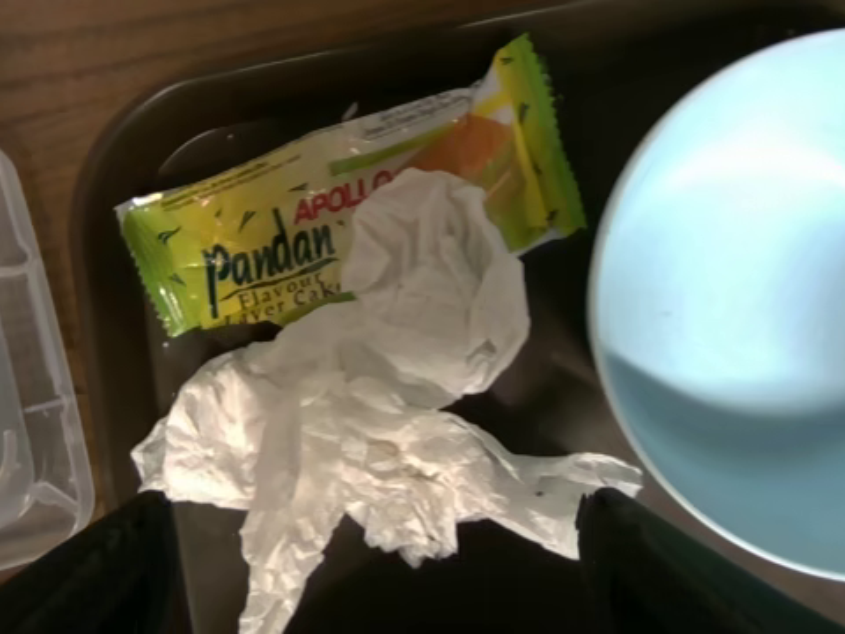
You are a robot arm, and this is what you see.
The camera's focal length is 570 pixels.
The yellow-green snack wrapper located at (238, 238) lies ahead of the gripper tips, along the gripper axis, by 9.2 centimeters.
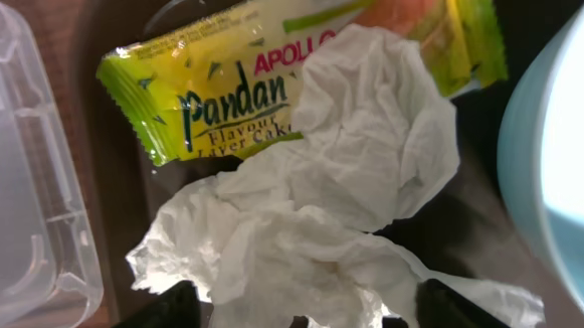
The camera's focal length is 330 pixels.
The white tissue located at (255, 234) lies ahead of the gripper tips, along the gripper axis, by 1.3 centimeters.
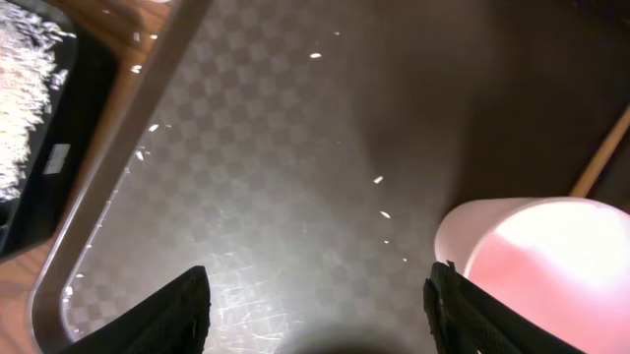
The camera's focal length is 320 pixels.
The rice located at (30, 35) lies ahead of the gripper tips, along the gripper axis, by 18.6 centimeters.
